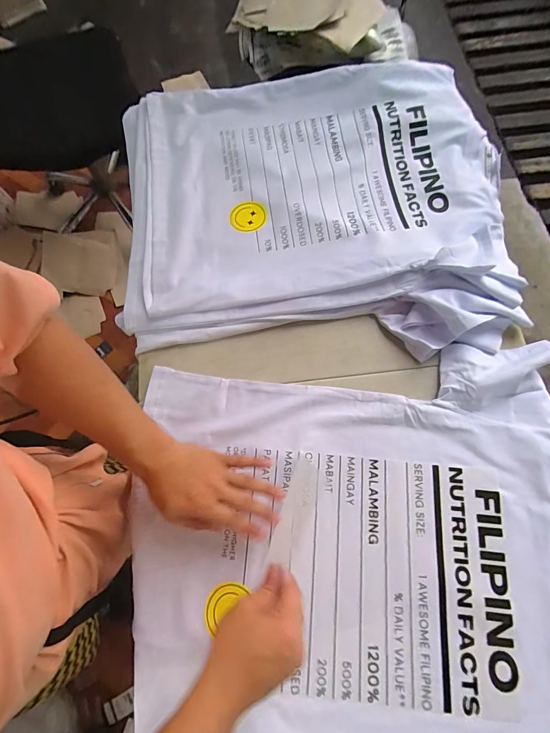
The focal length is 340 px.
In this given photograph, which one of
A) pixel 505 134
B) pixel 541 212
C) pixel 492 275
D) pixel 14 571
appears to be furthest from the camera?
pixel 505 134

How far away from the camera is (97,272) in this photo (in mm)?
1480

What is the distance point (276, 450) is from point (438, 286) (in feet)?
1.144

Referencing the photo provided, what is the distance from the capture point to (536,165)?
1.666 m

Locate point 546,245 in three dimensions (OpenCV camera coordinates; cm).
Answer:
(122.6, -54.7, 155.0)

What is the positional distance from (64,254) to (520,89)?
2504mm

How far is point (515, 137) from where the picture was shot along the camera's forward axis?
1752 mm

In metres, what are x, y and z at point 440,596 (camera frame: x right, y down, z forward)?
(0.208, 0.289, 0.431)

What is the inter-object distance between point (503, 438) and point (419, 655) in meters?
0.297

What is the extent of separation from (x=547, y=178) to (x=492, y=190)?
1.501 metres

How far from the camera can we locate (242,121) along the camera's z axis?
66.0 centimetres

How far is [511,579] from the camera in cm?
43.5

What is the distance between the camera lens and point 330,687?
405 millimetres

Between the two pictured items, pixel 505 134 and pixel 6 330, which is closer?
pixel 6 330

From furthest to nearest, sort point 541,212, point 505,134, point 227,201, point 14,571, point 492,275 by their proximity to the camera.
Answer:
point 505,134 > point 541,212 > point 227,201 > point 492,275 > point 14,571

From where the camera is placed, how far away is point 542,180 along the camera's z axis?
5.410ft

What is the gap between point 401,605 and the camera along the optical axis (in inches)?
16.88

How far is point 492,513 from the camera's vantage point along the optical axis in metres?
0.459

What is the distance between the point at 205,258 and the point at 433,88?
1.724ft

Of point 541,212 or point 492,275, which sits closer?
point 492,275

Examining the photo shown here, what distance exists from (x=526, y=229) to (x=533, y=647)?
1.754 metres

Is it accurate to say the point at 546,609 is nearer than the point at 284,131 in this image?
Yes

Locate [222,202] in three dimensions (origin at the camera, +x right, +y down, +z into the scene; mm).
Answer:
(-95, -295, 614)
